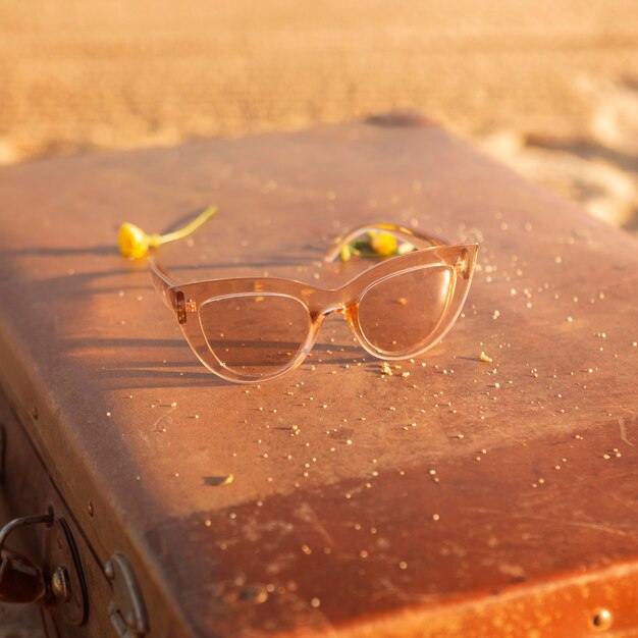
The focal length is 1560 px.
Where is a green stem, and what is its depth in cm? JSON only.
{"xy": [184, 229], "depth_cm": 86.0}
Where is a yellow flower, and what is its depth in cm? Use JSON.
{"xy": [146, 242], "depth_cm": 83.1}
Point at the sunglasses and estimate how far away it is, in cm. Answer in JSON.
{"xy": [301, 310], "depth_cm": 69.8}
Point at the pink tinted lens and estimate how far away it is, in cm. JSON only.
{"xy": [255, 331], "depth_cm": 70.4}
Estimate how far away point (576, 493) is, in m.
0.62
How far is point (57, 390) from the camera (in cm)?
70.8
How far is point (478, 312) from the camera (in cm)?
75.6
